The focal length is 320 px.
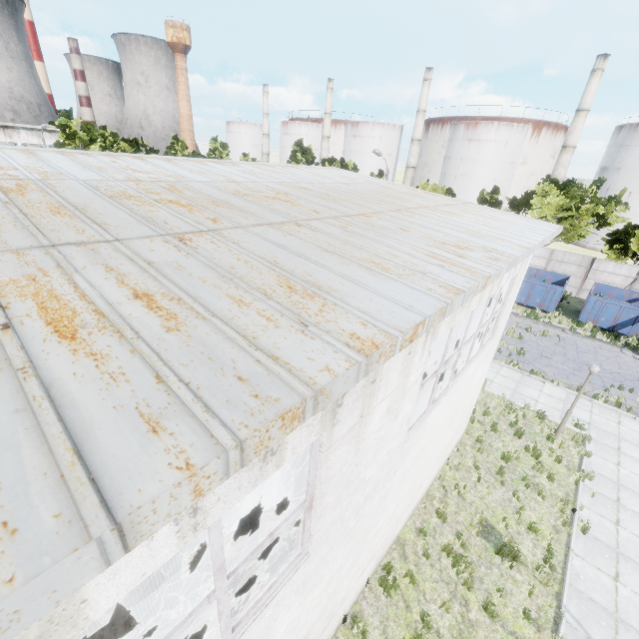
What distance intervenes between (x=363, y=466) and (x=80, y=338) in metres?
3.67

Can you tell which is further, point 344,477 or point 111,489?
point 344,477

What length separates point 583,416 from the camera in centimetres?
1424

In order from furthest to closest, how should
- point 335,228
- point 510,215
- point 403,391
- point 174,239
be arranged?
point 510,215 > point 335,228 > point 403,391 > point 174,239

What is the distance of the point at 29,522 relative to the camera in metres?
1.04

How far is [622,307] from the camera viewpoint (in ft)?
70.8

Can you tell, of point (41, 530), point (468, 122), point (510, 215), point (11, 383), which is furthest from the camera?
point (468, 122)

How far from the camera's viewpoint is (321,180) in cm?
941

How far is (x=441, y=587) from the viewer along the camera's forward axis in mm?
7977

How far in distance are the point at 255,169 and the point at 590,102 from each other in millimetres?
62164

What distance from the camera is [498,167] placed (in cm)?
5634

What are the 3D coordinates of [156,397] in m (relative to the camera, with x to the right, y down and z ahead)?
(-0.80, 0.38, 1.57)

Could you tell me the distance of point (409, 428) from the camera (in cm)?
586

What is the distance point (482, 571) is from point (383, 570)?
264cm

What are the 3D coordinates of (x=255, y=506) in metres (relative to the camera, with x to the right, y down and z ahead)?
(-1.47, 4.28, 7.31)

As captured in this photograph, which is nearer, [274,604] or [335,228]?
[274,604]

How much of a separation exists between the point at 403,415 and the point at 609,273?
32174 mm

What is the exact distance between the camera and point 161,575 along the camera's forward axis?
764 cm

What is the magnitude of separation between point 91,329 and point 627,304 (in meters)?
29.4

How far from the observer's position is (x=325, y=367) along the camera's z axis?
197 cm

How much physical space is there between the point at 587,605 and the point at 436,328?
911 cm

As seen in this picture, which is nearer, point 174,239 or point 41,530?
point 41,530

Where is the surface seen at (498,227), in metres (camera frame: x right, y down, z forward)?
(4.11, -2.12, 7.33)
